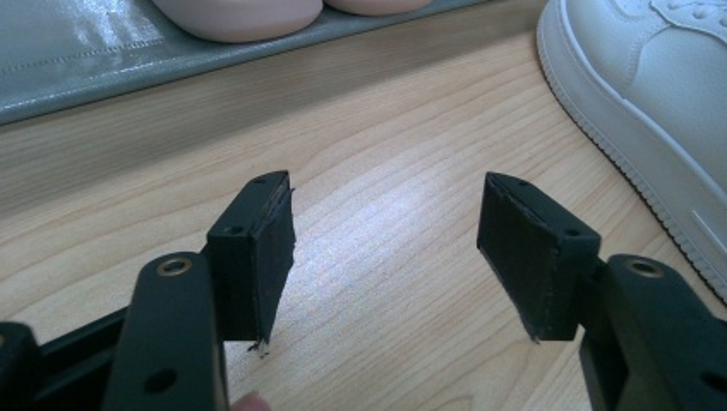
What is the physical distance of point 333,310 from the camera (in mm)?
149

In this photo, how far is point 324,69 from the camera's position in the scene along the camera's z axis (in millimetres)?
220

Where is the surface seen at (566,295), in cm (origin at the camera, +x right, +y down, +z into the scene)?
(4.4, 1.9, 7.9)

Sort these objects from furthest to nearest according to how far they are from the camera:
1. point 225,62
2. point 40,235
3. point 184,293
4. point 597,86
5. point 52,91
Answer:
point 597,86, point 225,62, point 52,91, point 40,235, point 184,293

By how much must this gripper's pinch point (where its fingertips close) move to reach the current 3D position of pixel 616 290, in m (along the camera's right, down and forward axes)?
(0.041, 0.020, -0.042)

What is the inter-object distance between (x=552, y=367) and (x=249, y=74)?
0.207 m

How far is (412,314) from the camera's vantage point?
15.6 centimetres

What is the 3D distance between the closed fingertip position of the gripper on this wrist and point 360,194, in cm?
7.4

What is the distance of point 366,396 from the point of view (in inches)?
5.35

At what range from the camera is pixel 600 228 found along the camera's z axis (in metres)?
0.209

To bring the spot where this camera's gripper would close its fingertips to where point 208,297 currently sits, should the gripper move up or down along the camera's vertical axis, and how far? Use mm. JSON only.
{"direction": "down", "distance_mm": 21}

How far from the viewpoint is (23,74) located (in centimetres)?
16.7

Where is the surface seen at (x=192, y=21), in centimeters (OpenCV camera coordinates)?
(-8.5, -9.1, 18.3)

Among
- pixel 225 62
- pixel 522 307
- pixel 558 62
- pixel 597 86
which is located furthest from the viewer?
pixel 558 62

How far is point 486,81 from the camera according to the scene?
0.254 metres

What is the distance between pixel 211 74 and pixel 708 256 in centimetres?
28.5

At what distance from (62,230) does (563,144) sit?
0.877 ft

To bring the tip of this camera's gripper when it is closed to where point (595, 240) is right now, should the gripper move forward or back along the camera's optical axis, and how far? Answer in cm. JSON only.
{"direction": "back", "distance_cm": 3.3}

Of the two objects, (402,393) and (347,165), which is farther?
(347,165)

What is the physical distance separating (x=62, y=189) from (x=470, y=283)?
0.577 ft

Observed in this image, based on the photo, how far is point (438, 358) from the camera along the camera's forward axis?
0.149 metres

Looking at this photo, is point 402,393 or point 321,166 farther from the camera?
point 321,166

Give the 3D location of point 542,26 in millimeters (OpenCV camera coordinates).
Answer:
(137, -138, 284)

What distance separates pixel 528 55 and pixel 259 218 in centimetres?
27.9

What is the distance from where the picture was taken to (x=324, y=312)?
14.8 centimetres

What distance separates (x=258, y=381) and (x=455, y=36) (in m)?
0.258

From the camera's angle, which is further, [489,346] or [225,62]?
[225,62]
